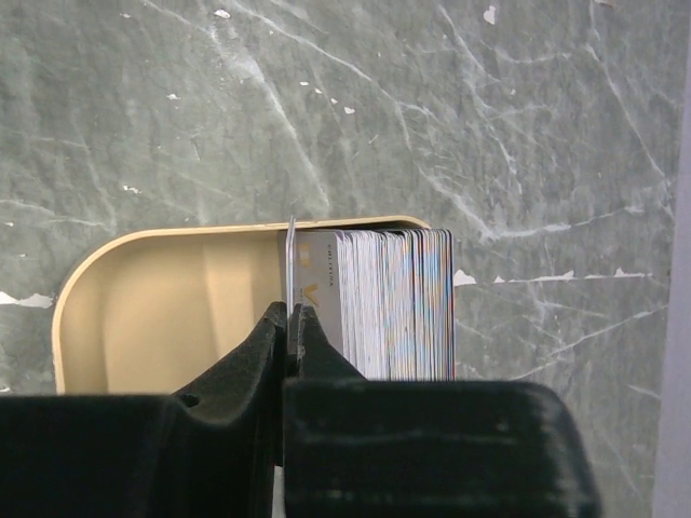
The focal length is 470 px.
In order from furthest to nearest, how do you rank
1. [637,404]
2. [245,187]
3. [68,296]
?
[637,404] → [245,187] → [68,296]

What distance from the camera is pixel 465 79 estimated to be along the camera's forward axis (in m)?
0.31

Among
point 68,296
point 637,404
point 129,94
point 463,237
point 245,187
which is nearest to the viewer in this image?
point 68,296

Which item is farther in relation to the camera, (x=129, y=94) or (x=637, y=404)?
(x=637, y=404)

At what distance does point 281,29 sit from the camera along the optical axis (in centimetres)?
23.8

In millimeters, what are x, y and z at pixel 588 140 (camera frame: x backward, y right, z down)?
(-391, 196, -96)

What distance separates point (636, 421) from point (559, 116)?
0.30 meters

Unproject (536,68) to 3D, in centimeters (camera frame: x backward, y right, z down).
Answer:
(-34.9, 13.8, -13.9)

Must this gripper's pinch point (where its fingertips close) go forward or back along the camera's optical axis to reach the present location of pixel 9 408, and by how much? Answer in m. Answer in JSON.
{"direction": "back", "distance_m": 0.117}

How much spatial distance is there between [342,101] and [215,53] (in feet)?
0.24

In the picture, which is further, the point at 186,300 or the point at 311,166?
the point at 311,166

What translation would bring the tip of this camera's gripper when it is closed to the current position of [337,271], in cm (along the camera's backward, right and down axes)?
(-5.0, 1.3, -1.3)

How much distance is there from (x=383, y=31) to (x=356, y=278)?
0.16 meters

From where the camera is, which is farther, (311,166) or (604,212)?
(604,212)

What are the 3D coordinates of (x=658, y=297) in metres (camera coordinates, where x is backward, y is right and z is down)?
(-0.471, 0.300, 0.037)

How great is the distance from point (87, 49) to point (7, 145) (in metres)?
0.05

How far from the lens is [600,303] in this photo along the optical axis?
417 millimetres

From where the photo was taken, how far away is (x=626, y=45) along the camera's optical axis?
410 mm

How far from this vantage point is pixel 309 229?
0.22m

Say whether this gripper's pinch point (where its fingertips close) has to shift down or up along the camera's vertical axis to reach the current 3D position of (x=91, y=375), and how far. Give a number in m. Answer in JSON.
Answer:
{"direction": "down", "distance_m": 0.031}

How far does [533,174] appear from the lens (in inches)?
14.01

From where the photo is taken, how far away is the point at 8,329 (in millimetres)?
182

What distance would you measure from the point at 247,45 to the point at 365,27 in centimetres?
7.5

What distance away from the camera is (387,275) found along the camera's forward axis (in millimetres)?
211

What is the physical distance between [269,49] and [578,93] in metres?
0.26

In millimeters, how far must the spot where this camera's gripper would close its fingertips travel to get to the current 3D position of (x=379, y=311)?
70

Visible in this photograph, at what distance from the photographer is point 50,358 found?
0.626ft
